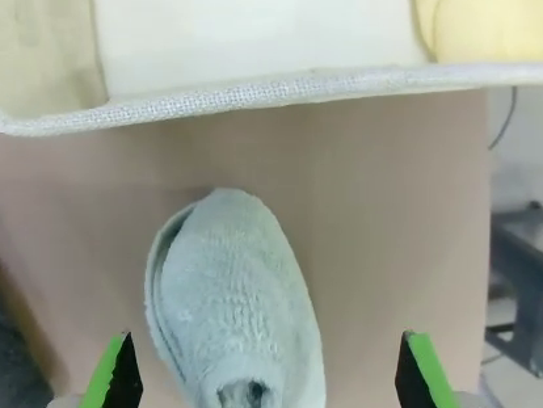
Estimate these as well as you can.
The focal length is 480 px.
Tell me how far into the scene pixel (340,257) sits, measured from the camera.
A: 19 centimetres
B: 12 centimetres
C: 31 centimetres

C

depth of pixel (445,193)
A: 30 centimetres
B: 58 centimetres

A

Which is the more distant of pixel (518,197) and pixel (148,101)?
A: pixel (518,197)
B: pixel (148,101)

A

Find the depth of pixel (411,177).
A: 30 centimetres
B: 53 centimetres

A

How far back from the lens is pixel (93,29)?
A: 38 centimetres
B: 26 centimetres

B

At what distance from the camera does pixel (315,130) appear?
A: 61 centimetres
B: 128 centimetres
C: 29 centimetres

C

